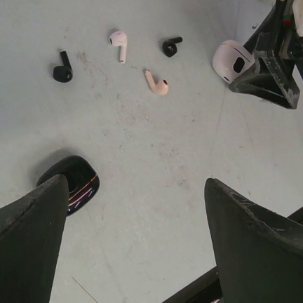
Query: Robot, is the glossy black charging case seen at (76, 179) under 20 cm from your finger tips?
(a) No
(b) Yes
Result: b
